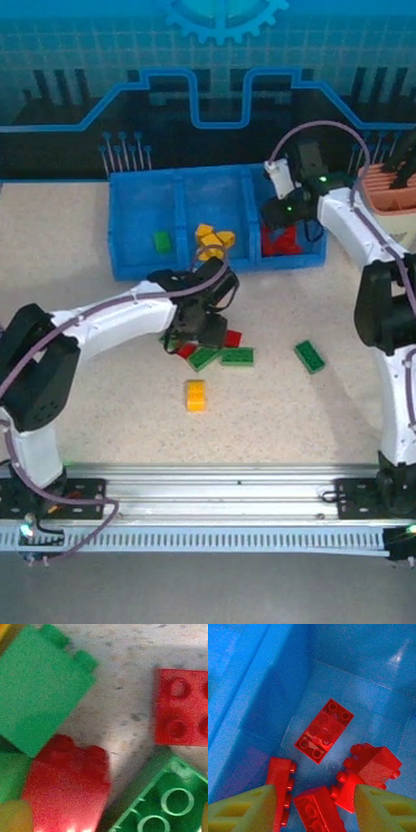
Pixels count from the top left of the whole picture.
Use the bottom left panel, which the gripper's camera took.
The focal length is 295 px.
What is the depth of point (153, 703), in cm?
13.8
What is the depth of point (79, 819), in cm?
11.4
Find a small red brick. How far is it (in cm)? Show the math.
Pixel: (69, 797)
Opposite edges: (24, 786), (103, 811)
Apparent size = sqrt((103 - 24)**2 + (811 - 786)**2) = 83 px
Real size ~ 3.2 cm
Distance = focal length * real size / apparent size = 295 * 3.2 / 83 = 11.4 cm
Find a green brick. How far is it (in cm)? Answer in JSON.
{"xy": [154, 823], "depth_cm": 13.1}
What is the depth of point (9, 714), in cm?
10.8
